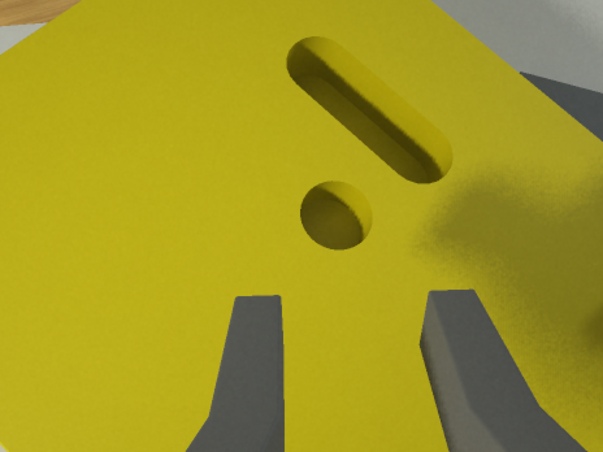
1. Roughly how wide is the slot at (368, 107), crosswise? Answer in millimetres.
20 mm
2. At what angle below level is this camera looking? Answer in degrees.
69°
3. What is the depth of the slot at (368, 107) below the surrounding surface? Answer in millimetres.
20 mm
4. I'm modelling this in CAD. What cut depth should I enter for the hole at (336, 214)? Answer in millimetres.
14 mm
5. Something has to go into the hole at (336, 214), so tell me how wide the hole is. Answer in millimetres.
20 mm
